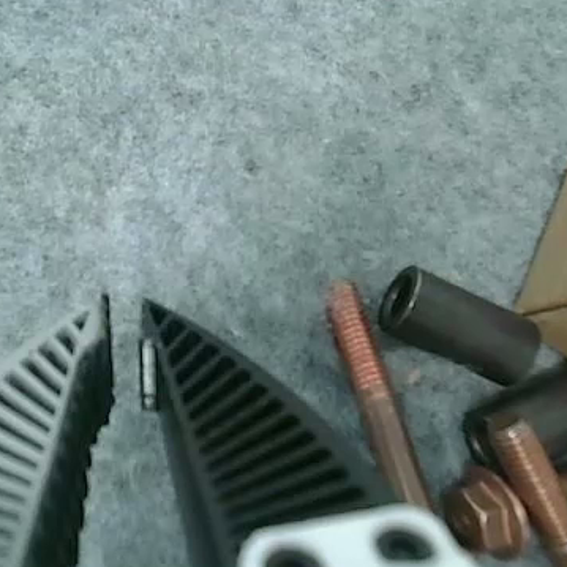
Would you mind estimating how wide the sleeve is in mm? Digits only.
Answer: 16
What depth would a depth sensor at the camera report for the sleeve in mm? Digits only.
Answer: 161
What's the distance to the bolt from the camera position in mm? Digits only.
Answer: 160
